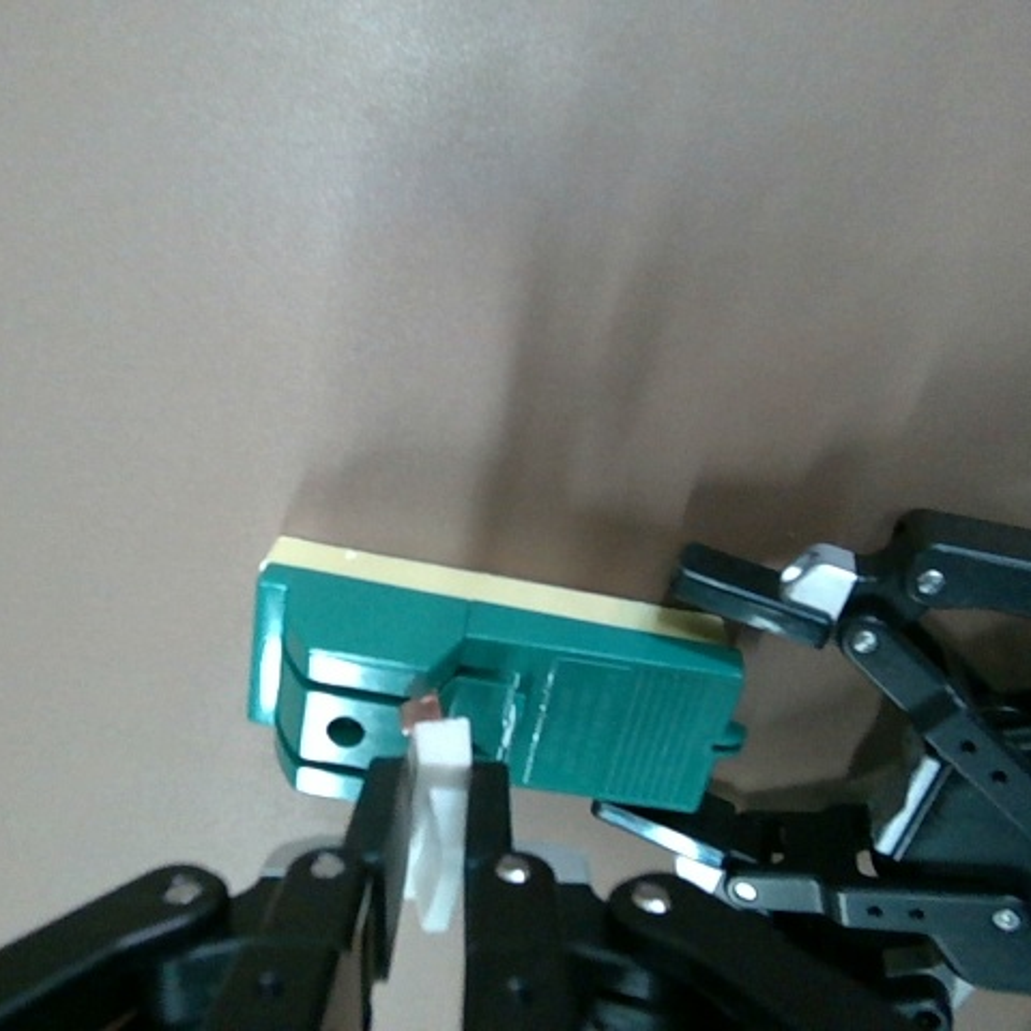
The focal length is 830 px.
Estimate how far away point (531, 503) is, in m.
0.210
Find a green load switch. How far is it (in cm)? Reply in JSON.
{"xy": [600, 696], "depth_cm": 19.6}
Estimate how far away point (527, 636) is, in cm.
19.4
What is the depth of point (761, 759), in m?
0.234
